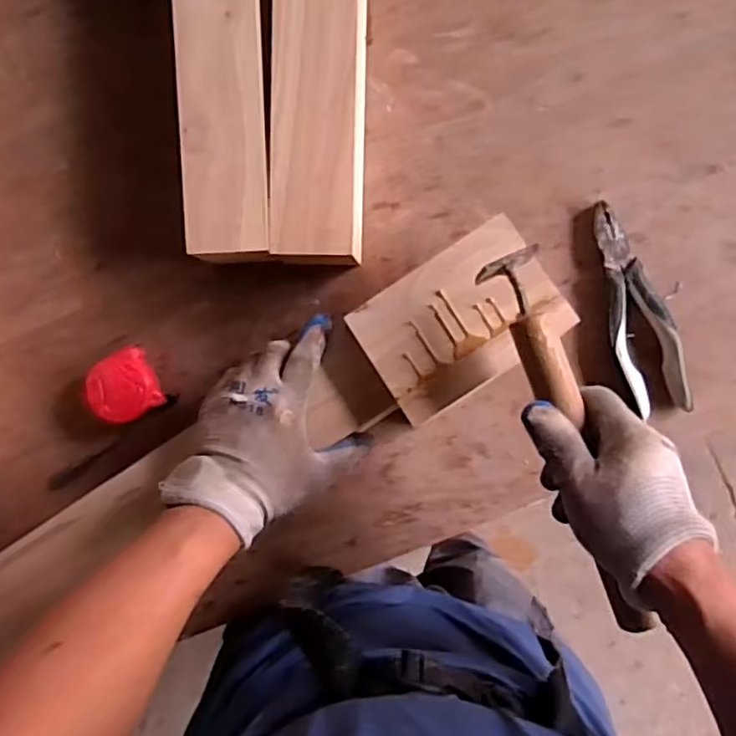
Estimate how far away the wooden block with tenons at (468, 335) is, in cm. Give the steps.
Opposite edges: (378, 376), (541, 267)
Real size parallel to the image plane ~ 15.3 cm
Apparent size = sqrt((541 - 378)**2 + (376 - 267)**2) = 196 px
Focal length ~ 650 px
Depth = focal length * real size / apparent size = 650 * 15.3 / 196 = 50.7 cm
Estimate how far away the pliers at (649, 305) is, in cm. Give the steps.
Opposite edges: (611, 209), (670, 402)
Real size parallel to the image plane ~ 18.3 cm
Apparent size = sqrt((670 - 611)**2 + (402 - 209)**2) = 202 px
Depth = focal length * real size / apparent size = 650 * 18.3 / 202 = 58.9 cm
